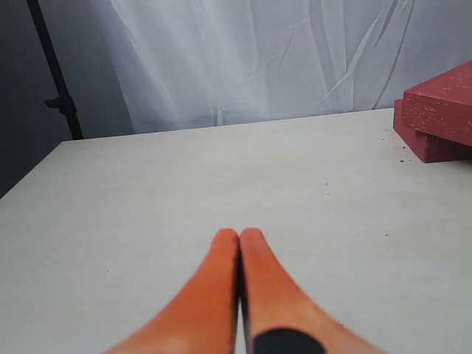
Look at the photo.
1. sideways move needed to align with the brick @ column 438, row 103? Round it.
0.25 m right
2. Robot, how far forward along the gripper's axis is the brick @ column 438, row 103 from your fingertips? Round it.
0.35 m
